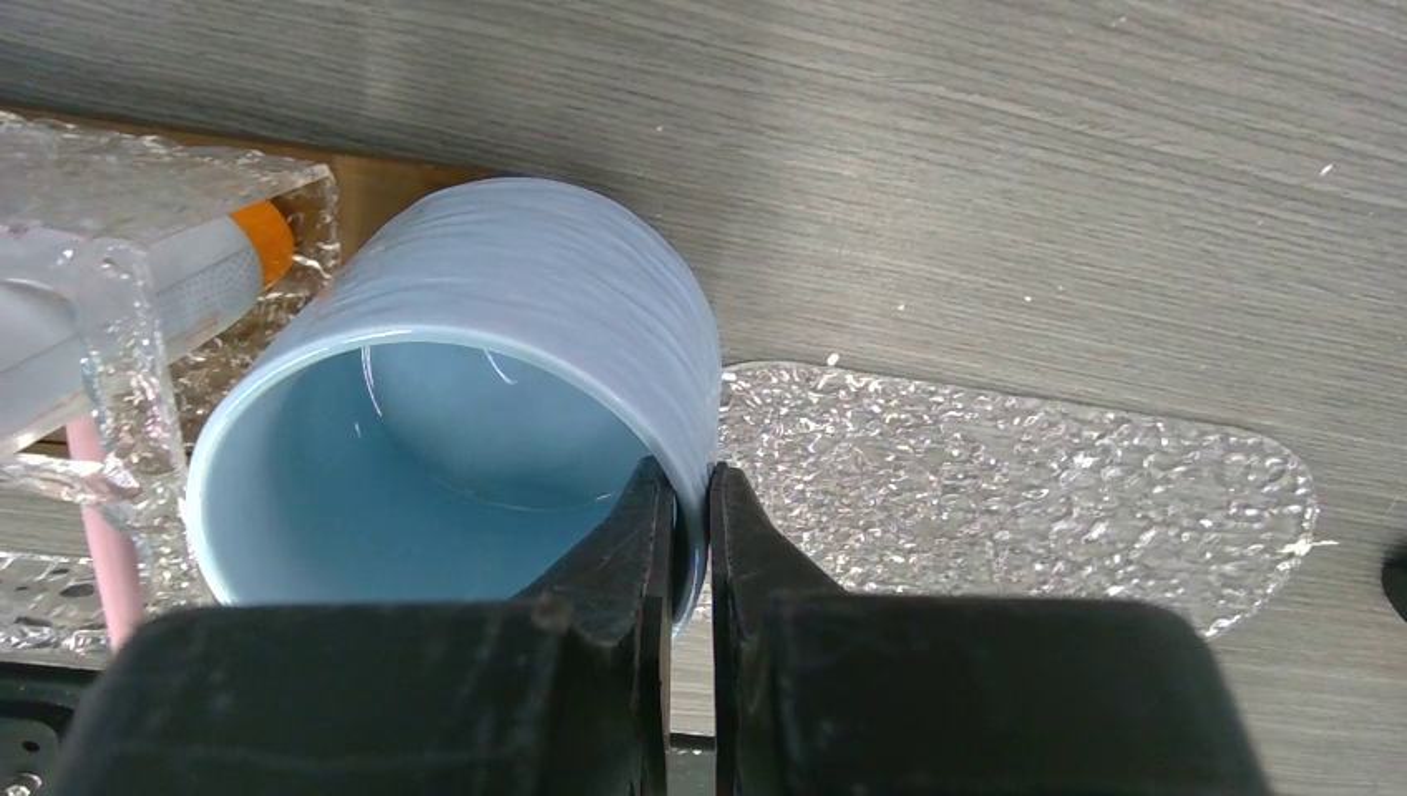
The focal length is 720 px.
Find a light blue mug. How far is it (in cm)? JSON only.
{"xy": [422, 446], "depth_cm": 18.0}
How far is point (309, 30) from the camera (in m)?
0.196
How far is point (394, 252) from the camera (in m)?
0.132
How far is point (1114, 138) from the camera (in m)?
0.226
